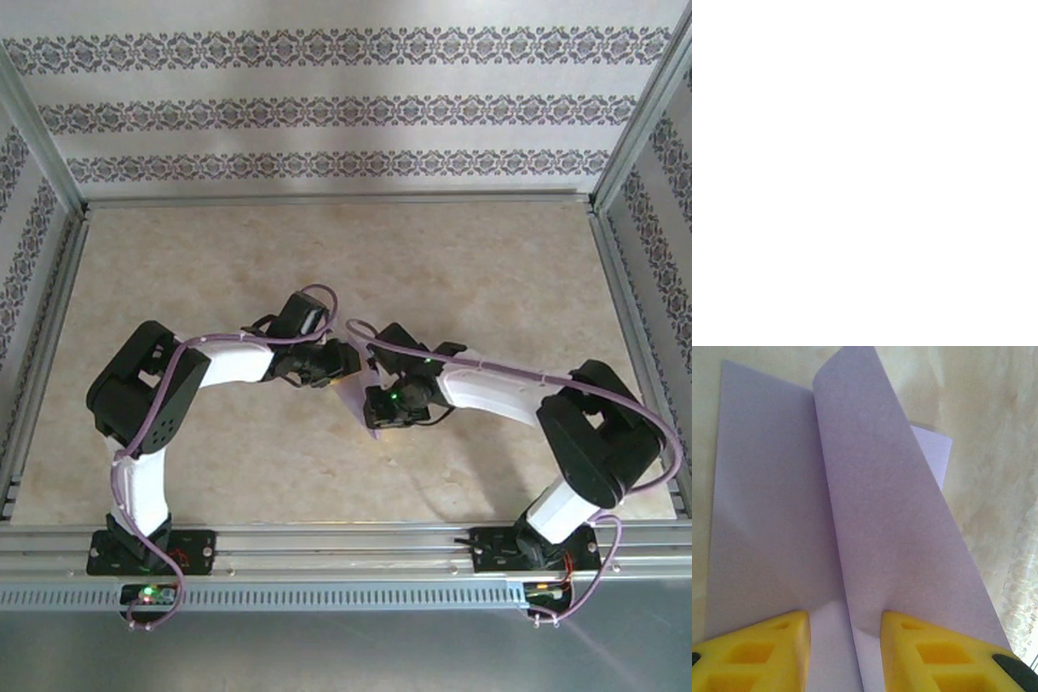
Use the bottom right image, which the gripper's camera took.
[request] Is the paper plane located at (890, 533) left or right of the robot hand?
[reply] Right.
